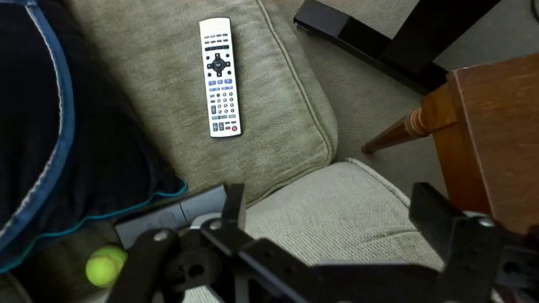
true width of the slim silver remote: 50 millimetres
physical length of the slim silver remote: 195 millimetres
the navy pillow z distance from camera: 377 millimetres
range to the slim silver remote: 502 millimetres
